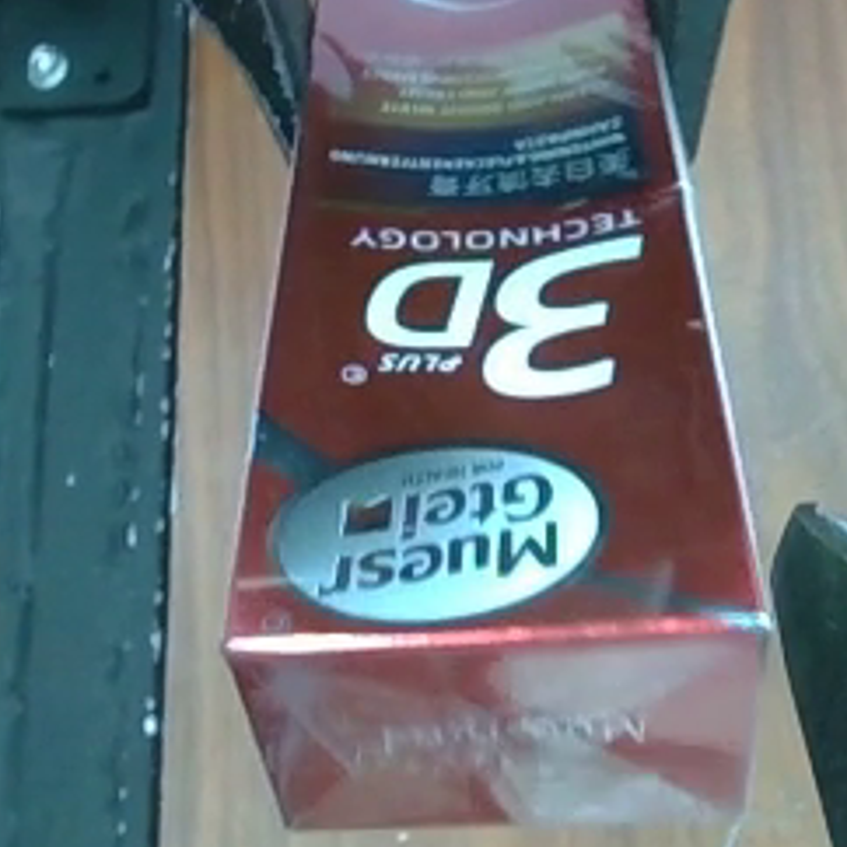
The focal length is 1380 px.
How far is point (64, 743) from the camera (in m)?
0.402
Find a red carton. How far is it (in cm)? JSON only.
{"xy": [498, 617], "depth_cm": 14.2}
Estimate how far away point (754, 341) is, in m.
0.433
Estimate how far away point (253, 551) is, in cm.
15.3
